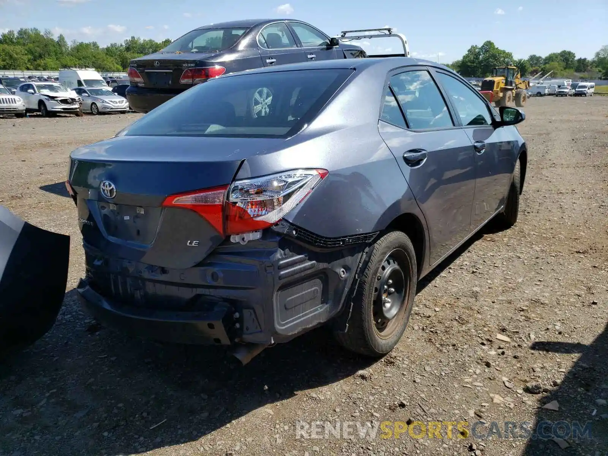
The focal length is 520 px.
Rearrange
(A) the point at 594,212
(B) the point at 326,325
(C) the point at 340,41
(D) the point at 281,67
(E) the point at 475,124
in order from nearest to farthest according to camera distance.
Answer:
(B) the point at 326,325 → (D) the point at 281,67 → (E) the point at 475,124 → (A) the point at 594,212 → (C) the point at 340,41

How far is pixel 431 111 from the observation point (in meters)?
3.68

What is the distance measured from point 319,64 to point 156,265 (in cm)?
178

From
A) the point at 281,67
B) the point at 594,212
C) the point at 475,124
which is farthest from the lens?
the point at 594,212

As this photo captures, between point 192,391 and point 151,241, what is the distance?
93cm

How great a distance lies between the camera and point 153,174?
7.79 feet

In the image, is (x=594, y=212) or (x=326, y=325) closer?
(x=326, y=325)

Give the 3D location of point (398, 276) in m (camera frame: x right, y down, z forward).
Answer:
(0.57, 0.29, 3.13)

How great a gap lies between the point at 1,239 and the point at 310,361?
192 cm

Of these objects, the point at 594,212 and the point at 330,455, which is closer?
the point at 330,455

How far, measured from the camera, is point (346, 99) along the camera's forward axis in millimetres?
2922

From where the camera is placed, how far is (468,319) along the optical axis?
3.61 metres

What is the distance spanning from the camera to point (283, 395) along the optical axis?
2809 mm

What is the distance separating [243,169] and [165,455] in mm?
1352

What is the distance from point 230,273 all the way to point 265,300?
0.19 metres

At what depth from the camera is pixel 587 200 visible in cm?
670

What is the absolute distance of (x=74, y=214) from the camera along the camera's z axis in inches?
244

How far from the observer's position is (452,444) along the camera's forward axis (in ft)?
7.88

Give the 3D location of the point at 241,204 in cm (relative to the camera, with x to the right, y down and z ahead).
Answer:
(-27, -10, 223)

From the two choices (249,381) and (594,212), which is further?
(594,212)

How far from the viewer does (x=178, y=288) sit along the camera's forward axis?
7.95 feet

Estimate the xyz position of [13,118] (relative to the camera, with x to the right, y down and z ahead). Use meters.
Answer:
(-12.41, -4.67, 22.22)

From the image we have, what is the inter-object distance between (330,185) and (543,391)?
1.60 meters
